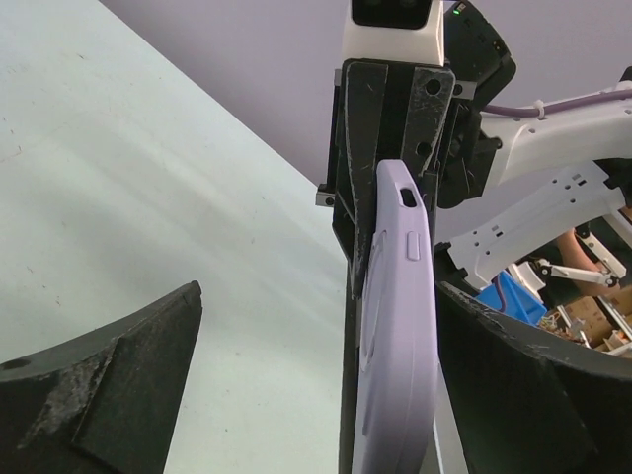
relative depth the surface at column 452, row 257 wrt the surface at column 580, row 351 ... 17.1 in
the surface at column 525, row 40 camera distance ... 25.0 in
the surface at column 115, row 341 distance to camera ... 3.5 in
